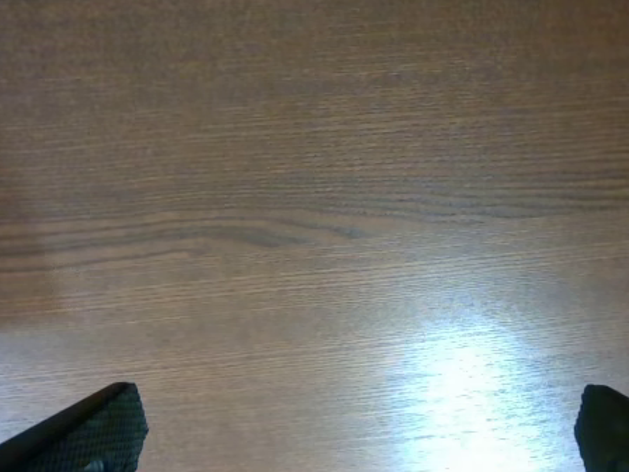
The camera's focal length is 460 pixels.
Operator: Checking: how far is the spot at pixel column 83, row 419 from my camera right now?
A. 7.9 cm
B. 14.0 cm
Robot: A
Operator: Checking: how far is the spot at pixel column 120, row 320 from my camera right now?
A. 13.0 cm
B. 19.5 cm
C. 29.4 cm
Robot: C
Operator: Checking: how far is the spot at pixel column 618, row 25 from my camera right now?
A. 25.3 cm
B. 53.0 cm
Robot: A
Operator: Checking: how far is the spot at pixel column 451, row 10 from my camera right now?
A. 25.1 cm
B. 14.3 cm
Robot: A
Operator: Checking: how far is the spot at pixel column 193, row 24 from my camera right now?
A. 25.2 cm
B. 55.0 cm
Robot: A
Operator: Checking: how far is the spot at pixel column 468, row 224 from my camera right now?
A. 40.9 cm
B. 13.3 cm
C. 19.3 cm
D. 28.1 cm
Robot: D
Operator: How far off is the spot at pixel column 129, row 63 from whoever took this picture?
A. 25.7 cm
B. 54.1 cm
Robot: A
